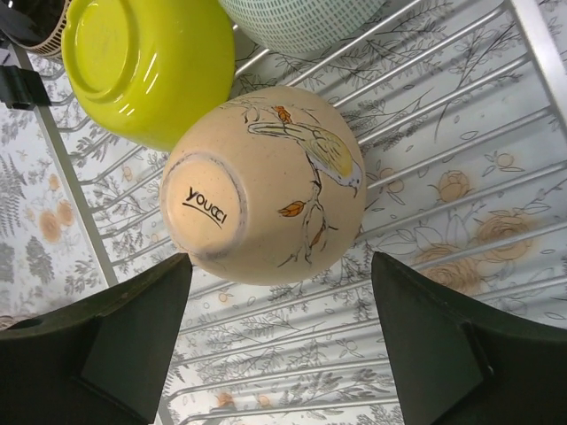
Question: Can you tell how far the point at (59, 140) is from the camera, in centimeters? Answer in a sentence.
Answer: The picture puts the point at (59, 140) at a depth of 27.3 cm.

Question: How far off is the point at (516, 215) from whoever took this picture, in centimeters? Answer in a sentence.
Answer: From the look of it, the point at (516, 215) is 19.1 cm from the camera.

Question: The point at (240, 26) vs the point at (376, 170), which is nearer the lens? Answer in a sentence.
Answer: Of the point at (240, 26) and the point at (376, 170), the camera is closer to the point at (240, 26).

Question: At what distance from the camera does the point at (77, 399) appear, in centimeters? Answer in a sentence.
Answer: The range from the camera to the point at (77, 399) is 7.0 cm.

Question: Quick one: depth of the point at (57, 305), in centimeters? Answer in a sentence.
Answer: The camera is separated from the point at (57, 305) by 43.3 cm.

